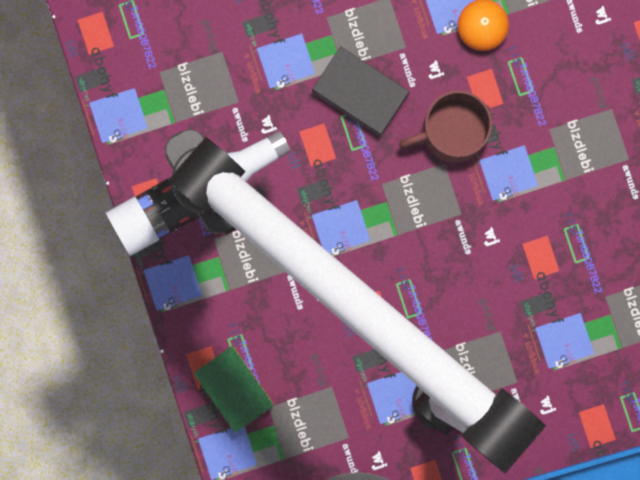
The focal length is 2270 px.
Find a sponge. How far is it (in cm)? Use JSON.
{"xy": [233, 389], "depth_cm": 292.0}
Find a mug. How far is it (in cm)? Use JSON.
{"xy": [454, 127], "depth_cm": 297.4}
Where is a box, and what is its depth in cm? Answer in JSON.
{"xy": [360, 91], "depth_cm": 294.4}
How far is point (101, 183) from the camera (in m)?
3.672
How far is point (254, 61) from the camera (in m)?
2.983
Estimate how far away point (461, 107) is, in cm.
297.5
